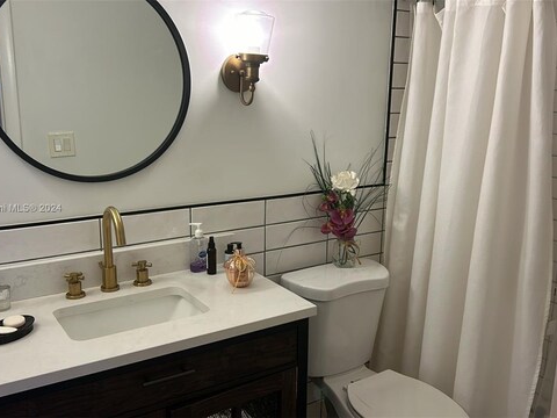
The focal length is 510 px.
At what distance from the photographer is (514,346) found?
1752 mm

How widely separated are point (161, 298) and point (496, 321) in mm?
1150

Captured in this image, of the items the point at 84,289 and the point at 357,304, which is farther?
the point at 357,304

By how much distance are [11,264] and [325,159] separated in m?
1.14

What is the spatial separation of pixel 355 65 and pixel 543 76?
69cm

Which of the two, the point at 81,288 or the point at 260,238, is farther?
the point at 260,238

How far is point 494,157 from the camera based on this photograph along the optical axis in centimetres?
166

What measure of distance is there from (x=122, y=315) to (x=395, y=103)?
4.42 ft

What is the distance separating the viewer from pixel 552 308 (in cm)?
185

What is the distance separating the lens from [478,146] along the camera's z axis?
1.75 meters

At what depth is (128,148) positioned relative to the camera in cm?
160

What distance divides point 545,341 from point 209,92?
4.89 ft

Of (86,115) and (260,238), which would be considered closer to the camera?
(86,115)

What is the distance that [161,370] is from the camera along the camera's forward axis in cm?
128

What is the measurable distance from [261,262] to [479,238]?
0.77 m

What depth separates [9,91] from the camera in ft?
4.61

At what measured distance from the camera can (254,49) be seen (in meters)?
1.66

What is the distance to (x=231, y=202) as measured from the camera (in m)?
1.81

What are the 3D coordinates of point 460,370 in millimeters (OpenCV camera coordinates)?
(646, 576, 1822)

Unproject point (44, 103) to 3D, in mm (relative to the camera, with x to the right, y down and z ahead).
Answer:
(-659, -296, 1459)

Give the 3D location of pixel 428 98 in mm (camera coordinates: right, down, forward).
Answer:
(591, -436, 2017)
